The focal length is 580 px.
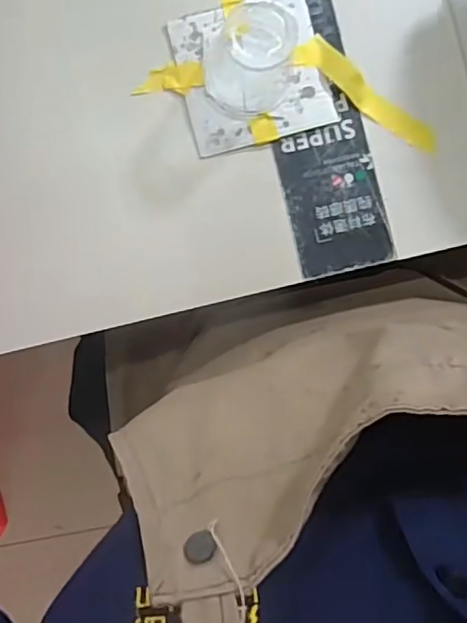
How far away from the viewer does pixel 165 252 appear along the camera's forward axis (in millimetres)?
371

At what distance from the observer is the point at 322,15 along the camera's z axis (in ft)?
1.181

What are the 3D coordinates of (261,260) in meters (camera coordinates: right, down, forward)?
(0.017, -0.034, 0.377)

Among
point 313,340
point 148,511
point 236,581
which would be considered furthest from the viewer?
point 313,340

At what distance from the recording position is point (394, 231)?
378 mm

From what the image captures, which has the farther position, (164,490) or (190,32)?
(190,32)

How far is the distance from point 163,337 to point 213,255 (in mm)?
175

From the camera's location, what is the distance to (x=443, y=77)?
0.370 metres

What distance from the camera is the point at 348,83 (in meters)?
0.360

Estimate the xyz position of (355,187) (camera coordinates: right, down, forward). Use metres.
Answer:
(0.077, -0.080, 0.374)

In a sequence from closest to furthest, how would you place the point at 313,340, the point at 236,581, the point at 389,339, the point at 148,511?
the point at 236,581
the point at 148,511
the point at 389,339
the point at 313,340

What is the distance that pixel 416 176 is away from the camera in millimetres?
375

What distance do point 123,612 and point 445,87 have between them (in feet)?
1.117

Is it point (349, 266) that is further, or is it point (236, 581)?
point (349, 266)

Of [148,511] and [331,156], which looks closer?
[148,511]

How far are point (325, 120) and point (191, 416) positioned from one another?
20.3 centimetres

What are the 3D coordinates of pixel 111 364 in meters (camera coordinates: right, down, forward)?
(-0.116, 0.049, 0.548)

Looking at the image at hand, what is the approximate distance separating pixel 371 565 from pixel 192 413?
10.3cm

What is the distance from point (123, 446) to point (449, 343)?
16.2 cm

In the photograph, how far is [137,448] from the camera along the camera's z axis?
0.954ft

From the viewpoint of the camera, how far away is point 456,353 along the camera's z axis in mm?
275

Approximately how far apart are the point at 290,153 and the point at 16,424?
1.002 metres

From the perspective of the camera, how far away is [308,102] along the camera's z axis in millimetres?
362
